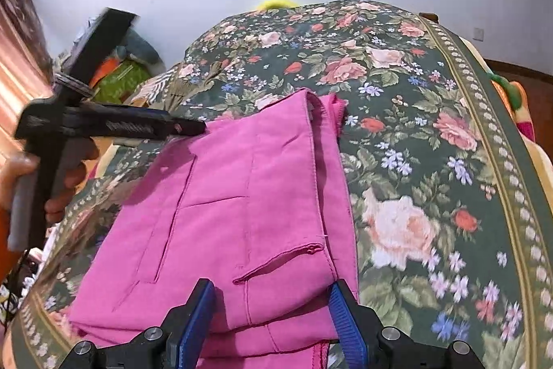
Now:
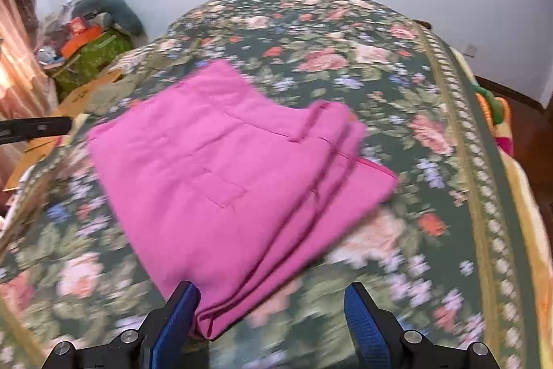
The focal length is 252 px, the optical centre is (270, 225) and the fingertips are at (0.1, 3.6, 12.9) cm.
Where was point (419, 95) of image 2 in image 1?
[438, 93]
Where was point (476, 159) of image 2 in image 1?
[500, 149]
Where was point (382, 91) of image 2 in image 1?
[403, 95]
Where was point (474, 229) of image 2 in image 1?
[506, 220]
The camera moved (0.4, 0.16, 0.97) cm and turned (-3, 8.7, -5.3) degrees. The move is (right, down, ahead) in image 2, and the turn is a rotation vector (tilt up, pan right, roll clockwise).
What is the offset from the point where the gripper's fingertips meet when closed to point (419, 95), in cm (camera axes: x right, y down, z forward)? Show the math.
Match in image 1: (438, 93)
Lens distortion: too large to triangulate
Depth by eye ≈ 22.3 cm
Right of the camera ≈ 17.2 cm
Down from the camera ≈ -15.0 cm
Offset = (right, down, depth) - fingertips = (17.2, -15.0, 22.3) - (0.1, 3.6, 12.9) = (17.1, -18.6, 9.4) cm
Is that point where the fingertips would close? no
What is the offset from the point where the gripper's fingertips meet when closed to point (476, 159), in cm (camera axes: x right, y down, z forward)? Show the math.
Match in image 1: (500, 149)
Lens distortion: too large to triangulate
Depth by eye ≈ 17.3 cm
Right of the camera ≈ 19.7 cm
Down from the camera ≈ -6.3 cm
Offset = (right, down, depth) - fingertips = (19.7, -6.3, 17.3) - (0.1, 3.6, 12.9) = (19.6, -9.9, 4.4) cm
Is that point where the fingertips would close? no
